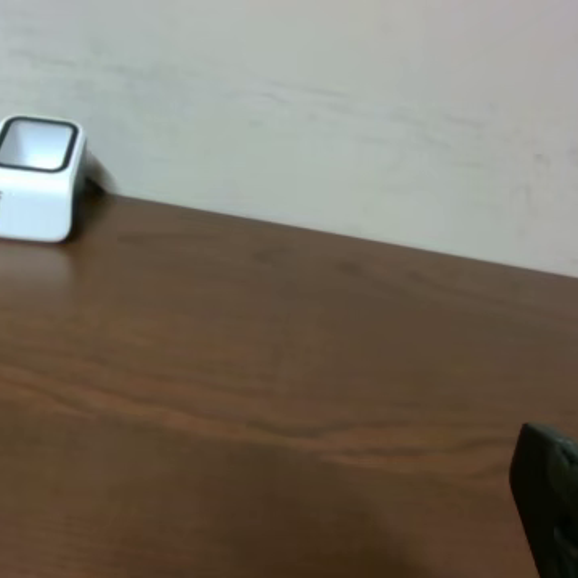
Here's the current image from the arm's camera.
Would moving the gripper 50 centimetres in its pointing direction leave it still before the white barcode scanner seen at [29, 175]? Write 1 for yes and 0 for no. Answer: 0
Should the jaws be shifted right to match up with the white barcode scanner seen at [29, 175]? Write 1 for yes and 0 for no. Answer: 0
